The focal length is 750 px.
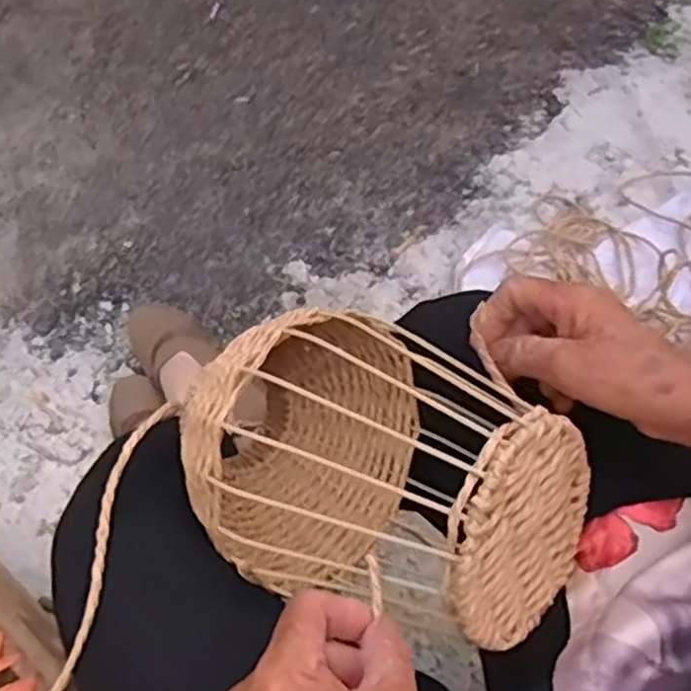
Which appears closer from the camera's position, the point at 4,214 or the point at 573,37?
the point at 4,214

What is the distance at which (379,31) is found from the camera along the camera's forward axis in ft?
4.68

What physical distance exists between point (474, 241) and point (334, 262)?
0.696 ft

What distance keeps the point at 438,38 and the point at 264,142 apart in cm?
45.5

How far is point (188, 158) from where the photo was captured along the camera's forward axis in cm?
118.4

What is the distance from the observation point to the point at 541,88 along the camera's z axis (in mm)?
1352

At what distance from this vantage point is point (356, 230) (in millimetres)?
1115

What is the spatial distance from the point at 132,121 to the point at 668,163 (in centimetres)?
88.8

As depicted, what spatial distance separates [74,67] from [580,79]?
0.91m

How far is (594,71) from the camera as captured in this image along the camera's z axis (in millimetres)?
1369

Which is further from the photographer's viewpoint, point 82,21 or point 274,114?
point 82,21

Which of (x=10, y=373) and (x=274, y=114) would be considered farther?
(x=274, y=114)

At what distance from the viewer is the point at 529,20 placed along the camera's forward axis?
150.5cm

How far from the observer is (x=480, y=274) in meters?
1.01

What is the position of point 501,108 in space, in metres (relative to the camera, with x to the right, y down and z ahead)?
(0.274, -0.416, 1.315)

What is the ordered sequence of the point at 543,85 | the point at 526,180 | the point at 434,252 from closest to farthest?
the point at 434,252, the point at 526,180, the point at 543,85

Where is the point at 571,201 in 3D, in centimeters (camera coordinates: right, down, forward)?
(35.1, -22.4, 116.8)

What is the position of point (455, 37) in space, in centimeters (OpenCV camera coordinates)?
(21.0, -59.0, 143.4)

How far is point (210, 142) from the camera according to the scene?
120.8cm

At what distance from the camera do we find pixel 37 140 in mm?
1227

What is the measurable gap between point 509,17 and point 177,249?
0.88 m

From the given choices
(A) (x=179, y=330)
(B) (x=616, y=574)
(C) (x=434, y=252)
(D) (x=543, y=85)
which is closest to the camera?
(B) (x=616, y=574)

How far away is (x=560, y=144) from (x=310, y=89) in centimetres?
43.6
